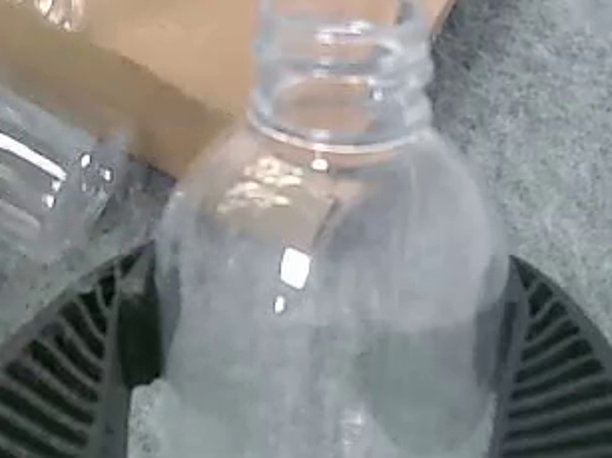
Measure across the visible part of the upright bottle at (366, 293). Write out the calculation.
Physical size ≈ 4.8 cm
Opposite edges: (158, 293), (501, 293)
Size in the image = 501 - 158 = 343 px
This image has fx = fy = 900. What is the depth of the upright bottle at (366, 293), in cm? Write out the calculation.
Distance = focal length × physical size / size in the image = 900 × 4.8 / 343 = 12.6 cm
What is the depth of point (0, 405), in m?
0.098
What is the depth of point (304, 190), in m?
0.124
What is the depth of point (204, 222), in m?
0.127
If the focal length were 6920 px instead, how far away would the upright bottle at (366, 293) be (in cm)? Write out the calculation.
Distance = focal length × physical size / size in the image = 6920 × 4.8 / 343 = 96.8 cm
